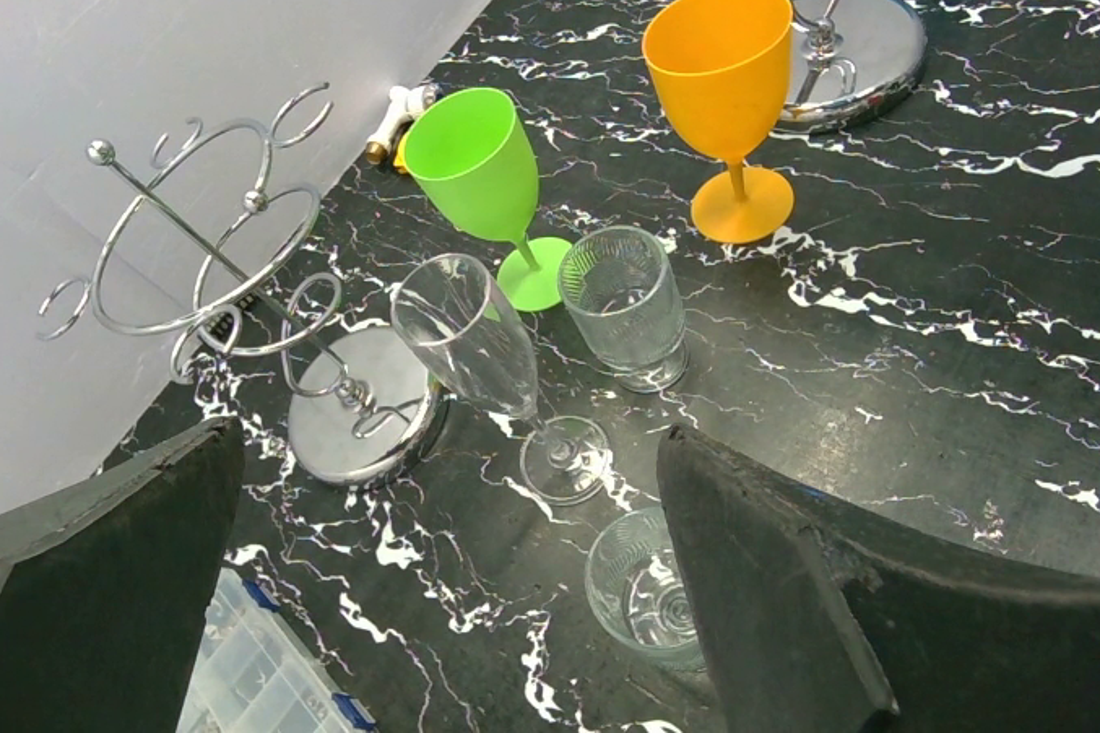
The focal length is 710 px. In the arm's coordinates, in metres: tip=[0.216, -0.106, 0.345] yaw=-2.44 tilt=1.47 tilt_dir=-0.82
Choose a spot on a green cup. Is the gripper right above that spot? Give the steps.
Green cup: pixel (473, 203)
Going straight down, the gripper lands at: (659, 650)
Gap right in the image ~ -0.069 m
Gap up in the image ~ 0.273 m
Image right, in the arm's axes = (cos(yaw), sin(yaw)) = (cos(-2.44), sin(-2.44)) = (-0.764, -0.645)
Image up, in the arm's axes = (-sin(yaw), cos(yaw)) = (0.645, -0.764)
Move = gap right * image right + gap up * image up = -0.069 * (-0.764, -0.645) + 0.273 * (0.645, -0.764) = (0.229, -0.164) m
New position = tip + move = (0.216, -0.106) + (0.229, -0.164) = (0.445, -0.270) m
Length of the move = sqrt(0.229**2 + (-0.164)**2) = 0.282 m
Lined up (within 0.02 m)? 0.282 >= 0.02, so no
